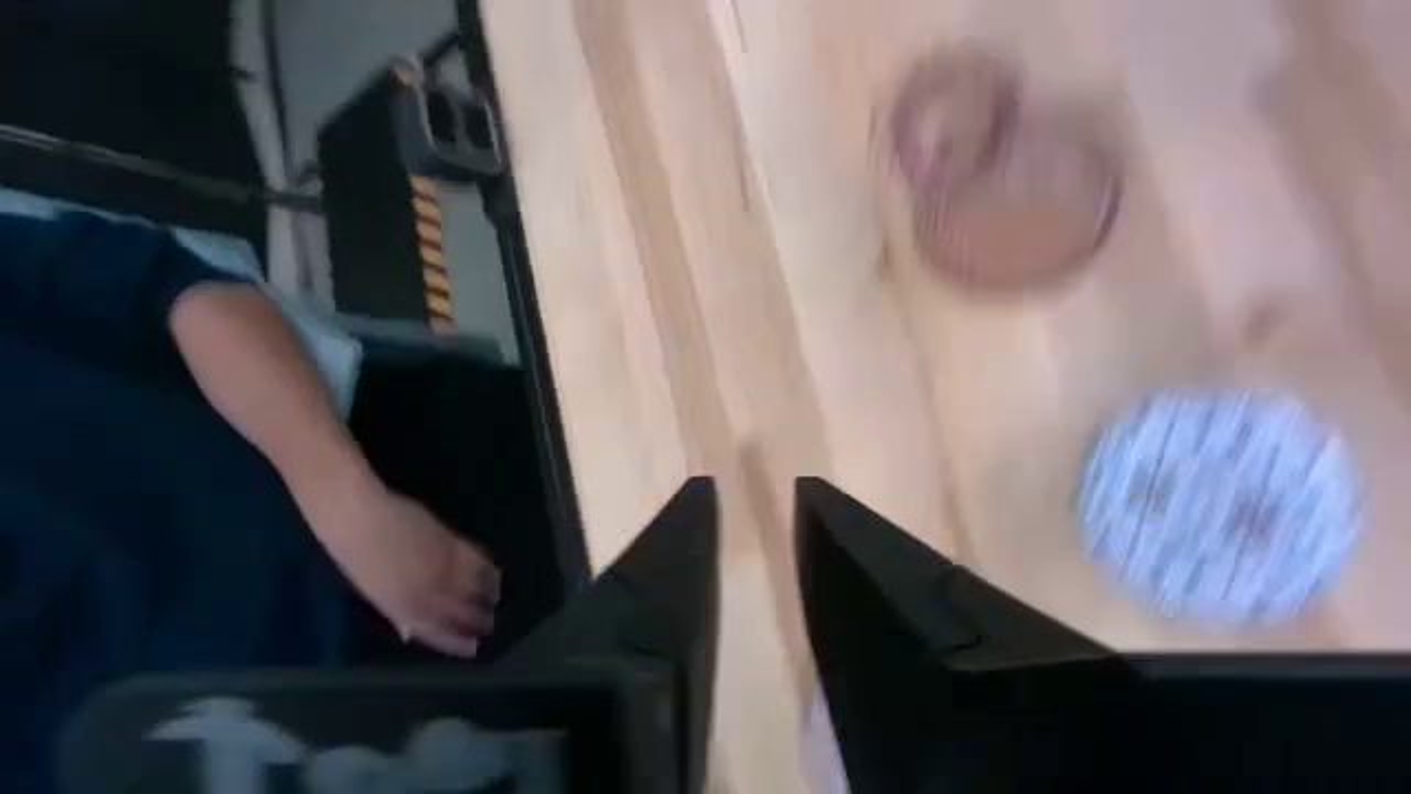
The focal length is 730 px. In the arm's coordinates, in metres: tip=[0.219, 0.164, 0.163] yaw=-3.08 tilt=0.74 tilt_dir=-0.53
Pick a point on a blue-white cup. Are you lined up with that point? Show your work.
Blue-white cup: pixel (1220, 506)
Going straight down, the gripper lands at: (1046, 463)
Error right in the image ≈ 0.051 m
Error up in the image ≈ -0.008 m
Image right, in the arm's axes = (cos(yaw), sin(yaw)) = (cos(-3.08), sin(-3.08)) = (-0.998, -0.062)
Image up, in the arm's axes = (-sin(yaw), cos(yaw)) = (0.062, -0.998)
Move = error right × image right + error up × image up = 0.051 × (-0.998, -0.062) + (-0.008) × (0.062, -0.998) = (-0.051, 0.005) m
New position = tip + move = (0.219, 0.164) + (-0.051, 0.005) = (0.168, 0.169) m
Length of the move = √((-0.051)² + 0.005²) = 0.051 m
Lined up (within 0.02 m)? 0.051 ≥ 0.02, so no
